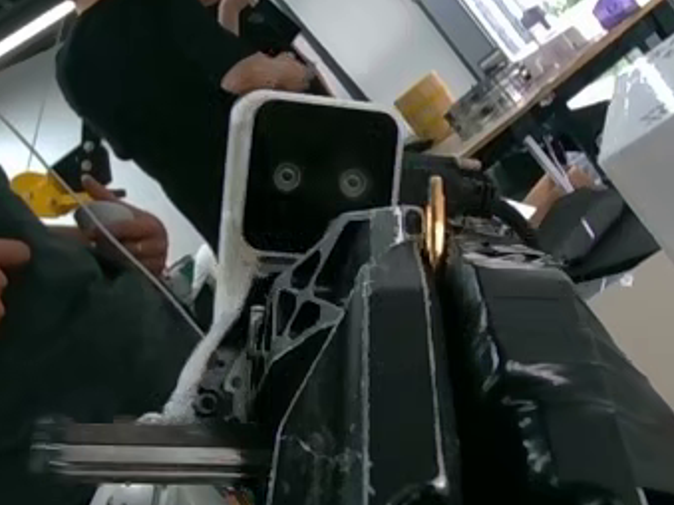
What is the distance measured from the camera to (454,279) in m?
0.077

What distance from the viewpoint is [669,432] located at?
0.063 metres

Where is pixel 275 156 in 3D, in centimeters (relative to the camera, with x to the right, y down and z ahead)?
(-1.7, -2.5, 20.5)

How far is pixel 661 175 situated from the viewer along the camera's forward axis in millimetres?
245

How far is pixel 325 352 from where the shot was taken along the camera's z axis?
7.1cm

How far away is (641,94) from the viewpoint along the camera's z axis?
28.5 cm

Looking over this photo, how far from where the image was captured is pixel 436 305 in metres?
0.072

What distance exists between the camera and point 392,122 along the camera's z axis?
0.210 m

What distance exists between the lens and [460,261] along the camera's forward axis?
78 mm

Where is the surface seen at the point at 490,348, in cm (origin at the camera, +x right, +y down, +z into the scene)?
(1.3, 0.8, 6.6)

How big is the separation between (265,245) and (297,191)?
0.016m

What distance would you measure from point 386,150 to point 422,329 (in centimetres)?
14.7

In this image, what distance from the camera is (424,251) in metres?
0.084

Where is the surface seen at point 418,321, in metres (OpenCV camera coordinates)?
(0.007, 0.006, 0.068)
